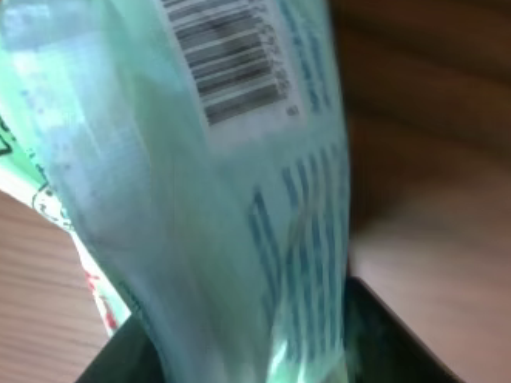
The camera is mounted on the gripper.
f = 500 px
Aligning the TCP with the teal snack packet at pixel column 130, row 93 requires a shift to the left.
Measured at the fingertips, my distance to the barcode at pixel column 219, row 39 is 55 millimetres.
